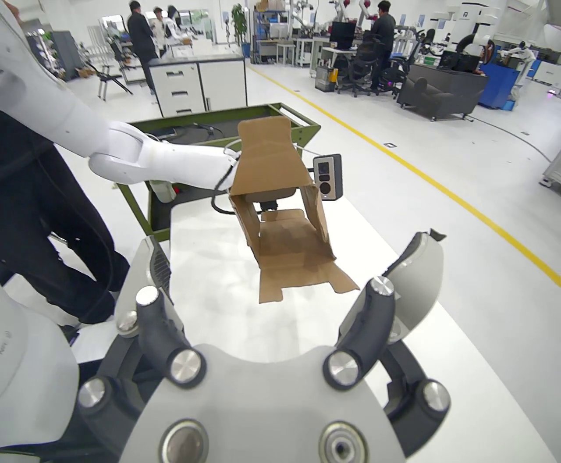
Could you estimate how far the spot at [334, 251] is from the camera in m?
0.58 metres

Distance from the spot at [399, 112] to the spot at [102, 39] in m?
5.23 metres

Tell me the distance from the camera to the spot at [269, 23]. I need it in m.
4.06 metres

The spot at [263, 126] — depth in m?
0.16 metres

